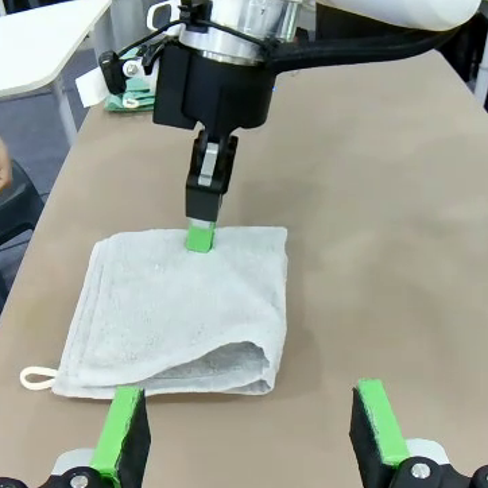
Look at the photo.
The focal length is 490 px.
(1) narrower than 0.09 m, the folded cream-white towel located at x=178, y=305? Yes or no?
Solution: no
